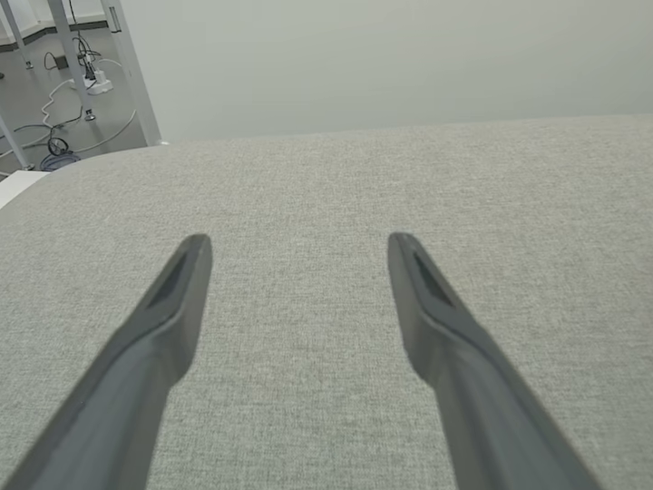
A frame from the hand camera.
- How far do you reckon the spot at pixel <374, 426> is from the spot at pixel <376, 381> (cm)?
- 2.1 centimetres
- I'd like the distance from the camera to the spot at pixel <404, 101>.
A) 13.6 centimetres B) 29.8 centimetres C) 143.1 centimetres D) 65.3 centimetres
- D) 65.3 centimetres
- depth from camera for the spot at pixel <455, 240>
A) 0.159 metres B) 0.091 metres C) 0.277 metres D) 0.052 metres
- C) 0.277 metres
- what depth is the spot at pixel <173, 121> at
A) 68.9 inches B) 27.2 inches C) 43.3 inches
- B) 27.2 inches
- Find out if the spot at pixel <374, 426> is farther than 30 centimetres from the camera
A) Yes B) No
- B) No
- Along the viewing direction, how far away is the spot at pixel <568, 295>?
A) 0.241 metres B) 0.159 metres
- A) 0.241 metres
